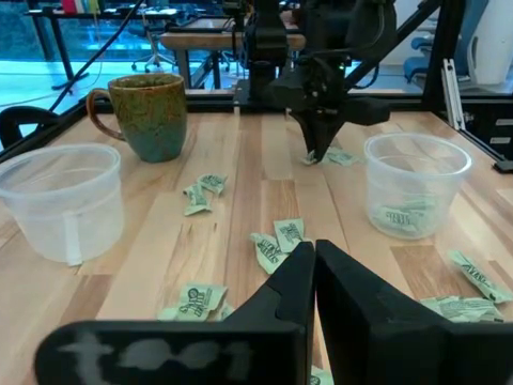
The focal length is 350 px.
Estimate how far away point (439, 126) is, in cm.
69.4
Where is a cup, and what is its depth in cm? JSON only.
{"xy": [146, 95], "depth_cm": 47.1}
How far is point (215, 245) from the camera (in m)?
0.364
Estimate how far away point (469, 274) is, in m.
0.327
